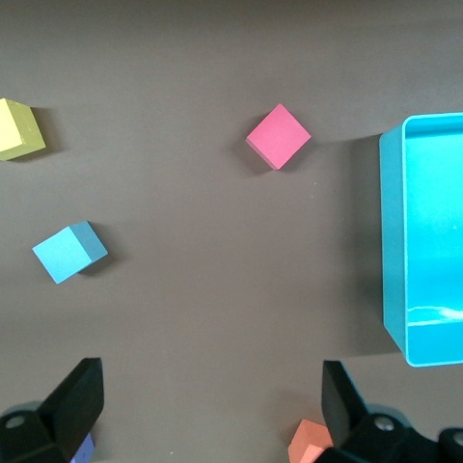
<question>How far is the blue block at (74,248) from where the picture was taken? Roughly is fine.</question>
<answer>The depth is 49 cm.</answer>
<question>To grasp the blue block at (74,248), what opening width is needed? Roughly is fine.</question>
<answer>About 8 cm, judging by the image.</answer>
